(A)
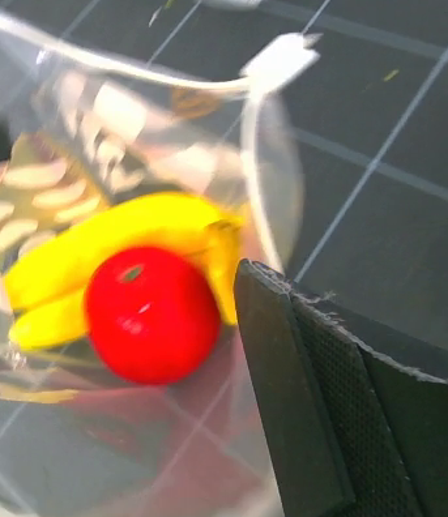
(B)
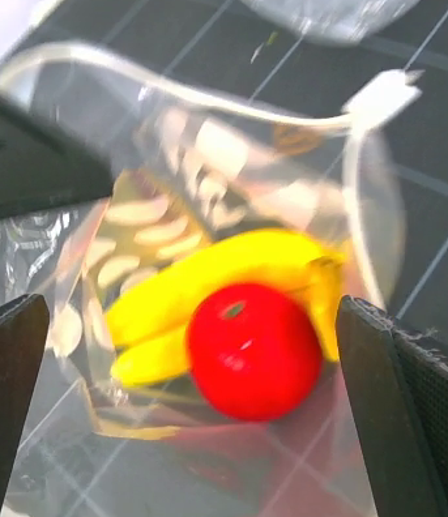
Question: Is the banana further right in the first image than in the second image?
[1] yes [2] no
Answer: [2]

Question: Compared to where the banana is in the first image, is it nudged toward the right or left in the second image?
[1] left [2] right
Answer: [2]

